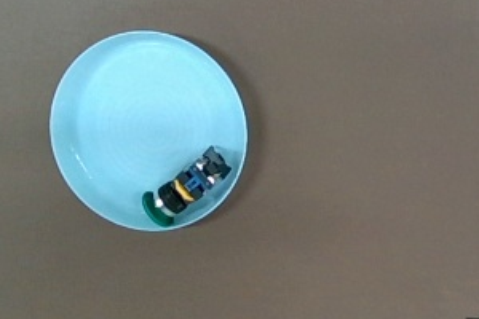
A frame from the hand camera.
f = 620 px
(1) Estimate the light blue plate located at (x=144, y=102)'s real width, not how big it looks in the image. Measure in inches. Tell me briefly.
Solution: The physical width of the light blue plate located at (x=144, y=102) comes out to 7.3 inches.
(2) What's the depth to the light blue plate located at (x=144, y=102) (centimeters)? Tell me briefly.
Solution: From the lens, the light blue plate located at (x=144, y=102) is about 57.7 centimeters away.
